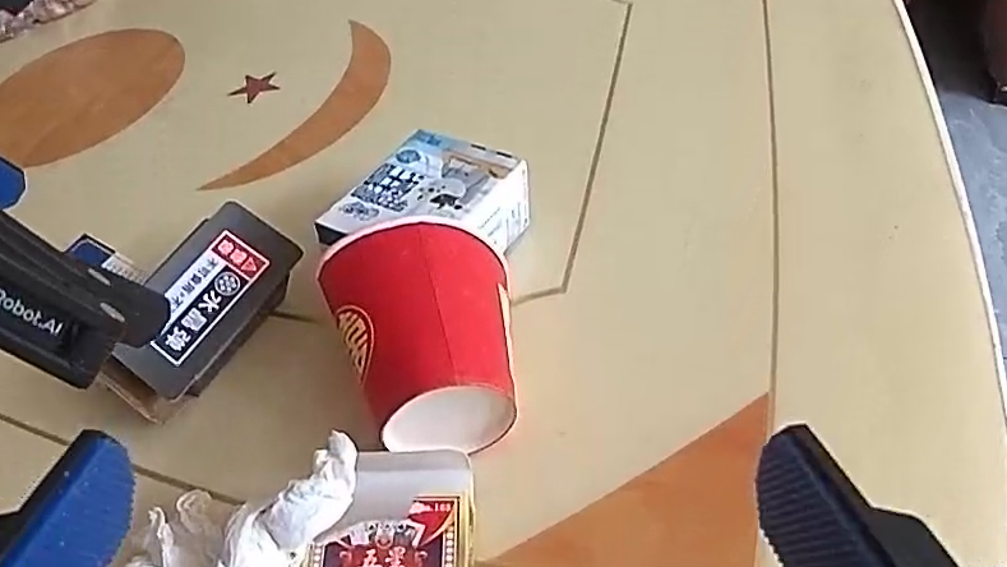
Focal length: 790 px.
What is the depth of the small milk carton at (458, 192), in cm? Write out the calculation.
True size ≈ 8.3 cm
Endpoints: (354, 187), (529, 196)
Size in the image = √((529 − 354)² + (196 − 187)²) = 175 px
Distance = focal length × true size / size in the image = 790 × 8.3 / 175 = 37.5 cm
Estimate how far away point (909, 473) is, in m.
0.264
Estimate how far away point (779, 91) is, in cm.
45.6
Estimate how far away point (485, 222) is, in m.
0.356
